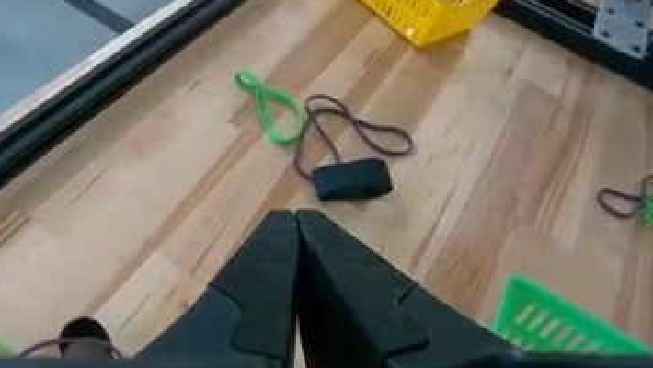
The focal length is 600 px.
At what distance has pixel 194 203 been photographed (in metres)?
0.368

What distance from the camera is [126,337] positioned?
0.304 meters

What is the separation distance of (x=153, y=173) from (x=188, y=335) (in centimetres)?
32.5

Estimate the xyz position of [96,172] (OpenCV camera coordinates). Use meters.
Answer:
(-0.144, -0.007, 0.358)

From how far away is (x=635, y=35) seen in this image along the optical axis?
63.2 centimetres

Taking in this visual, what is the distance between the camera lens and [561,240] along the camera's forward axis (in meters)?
0.449

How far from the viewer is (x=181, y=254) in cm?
34.3

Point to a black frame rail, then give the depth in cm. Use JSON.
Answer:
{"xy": [21, 149], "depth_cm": 33.5}

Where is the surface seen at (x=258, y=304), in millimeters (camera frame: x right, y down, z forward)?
(-8, 14, 70)

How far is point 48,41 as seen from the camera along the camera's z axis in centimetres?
161.6

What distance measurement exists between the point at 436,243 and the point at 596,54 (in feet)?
1.071

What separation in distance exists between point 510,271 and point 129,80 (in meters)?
0.290

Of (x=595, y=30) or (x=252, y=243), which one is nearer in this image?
(x=252, y=243)

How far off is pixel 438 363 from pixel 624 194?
488mm

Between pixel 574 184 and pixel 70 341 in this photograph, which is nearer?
pixel 70 341

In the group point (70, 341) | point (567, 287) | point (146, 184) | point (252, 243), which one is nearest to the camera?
point (252, 243)

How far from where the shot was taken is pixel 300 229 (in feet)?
0.319

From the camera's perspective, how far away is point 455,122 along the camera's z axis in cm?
49.6
